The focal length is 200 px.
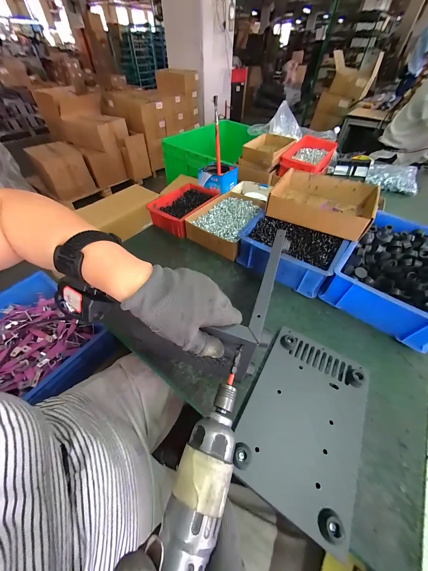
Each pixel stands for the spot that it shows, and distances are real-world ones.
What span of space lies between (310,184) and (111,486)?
0.738 metres

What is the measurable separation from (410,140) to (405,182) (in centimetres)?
76.0

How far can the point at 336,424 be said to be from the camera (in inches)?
11.09

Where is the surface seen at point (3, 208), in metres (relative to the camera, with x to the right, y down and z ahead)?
(-0.238, -0.087, 0.227)

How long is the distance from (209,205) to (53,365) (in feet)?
2.021

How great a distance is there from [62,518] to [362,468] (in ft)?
1.146

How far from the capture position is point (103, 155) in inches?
88.67

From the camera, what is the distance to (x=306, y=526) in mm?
219

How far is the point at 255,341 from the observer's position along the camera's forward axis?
213 mm

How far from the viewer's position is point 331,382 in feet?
1.035

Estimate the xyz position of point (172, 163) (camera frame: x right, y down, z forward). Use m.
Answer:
(-0.208, -0.608, 1.005)

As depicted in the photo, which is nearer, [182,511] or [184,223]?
[182,511]

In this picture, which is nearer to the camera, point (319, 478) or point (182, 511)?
point (182, 511)

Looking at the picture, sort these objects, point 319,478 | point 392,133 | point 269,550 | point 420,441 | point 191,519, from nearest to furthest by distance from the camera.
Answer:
point 191,519 → point 319,478 → point 420,441 → point 269,550 → point 392,133

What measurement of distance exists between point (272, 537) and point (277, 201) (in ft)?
2.091

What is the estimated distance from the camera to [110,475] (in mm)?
272

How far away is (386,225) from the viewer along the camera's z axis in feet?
1.678

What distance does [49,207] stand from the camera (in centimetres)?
24.9

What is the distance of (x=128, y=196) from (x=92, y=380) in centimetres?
86.6

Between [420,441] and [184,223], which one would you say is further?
[184,223]

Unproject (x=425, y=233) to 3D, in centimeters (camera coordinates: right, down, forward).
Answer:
(49.9, -12.2, 47.5)

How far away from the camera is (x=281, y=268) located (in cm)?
42.7

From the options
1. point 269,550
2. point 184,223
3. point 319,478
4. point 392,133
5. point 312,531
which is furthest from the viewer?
point 392,133
